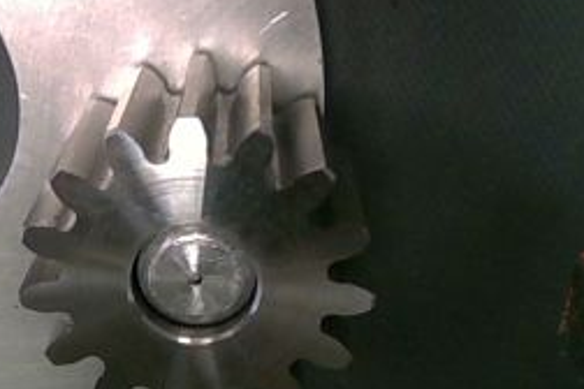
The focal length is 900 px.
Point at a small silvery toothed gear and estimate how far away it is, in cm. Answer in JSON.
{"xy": [193, 221], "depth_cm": 10.0}
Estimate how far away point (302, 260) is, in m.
0.101
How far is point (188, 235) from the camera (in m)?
0.100
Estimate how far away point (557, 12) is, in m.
0.123
